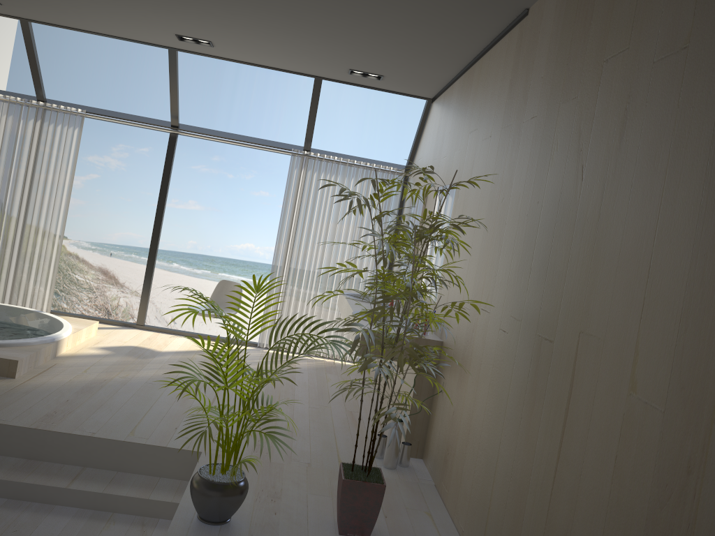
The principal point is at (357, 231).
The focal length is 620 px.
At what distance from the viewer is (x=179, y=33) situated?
17.0 ft

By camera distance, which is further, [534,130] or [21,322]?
[21,322]

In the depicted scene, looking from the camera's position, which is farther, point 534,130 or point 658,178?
point 534,130

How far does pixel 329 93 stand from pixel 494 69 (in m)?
13.2

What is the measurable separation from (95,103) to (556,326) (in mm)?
15125

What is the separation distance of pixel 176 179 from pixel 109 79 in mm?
2906

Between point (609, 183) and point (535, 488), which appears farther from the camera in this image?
point (535, 488)

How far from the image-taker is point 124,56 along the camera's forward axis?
50.7 ft

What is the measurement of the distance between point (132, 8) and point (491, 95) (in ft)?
9.24

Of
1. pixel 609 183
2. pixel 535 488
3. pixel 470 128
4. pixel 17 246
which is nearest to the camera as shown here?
pixel 609 183

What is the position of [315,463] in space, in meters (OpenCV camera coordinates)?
(-0.25, 1.36, 3.61)

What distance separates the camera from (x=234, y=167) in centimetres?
1652

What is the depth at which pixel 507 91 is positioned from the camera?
140 inches

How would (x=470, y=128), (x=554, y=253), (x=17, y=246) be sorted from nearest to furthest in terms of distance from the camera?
(x=554, y=253) < (x=470, y=128) < (x=17, y=246)

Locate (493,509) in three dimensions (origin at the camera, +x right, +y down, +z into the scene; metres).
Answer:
(0.59, 1.20, 2.67)

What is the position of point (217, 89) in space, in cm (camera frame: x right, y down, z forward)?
(-370, -374, 1635)

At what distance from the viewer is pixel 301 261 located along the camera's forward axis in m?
6.42

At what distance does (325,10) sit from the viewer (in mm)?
4001

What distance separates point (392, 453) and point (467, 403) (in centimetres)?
72

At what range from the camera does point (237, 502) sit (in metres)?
2.69

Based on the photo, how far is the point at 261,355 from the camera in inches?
241

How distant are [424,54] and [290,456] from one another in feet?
9.63

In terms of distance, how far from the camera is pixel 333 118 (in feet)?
54.8
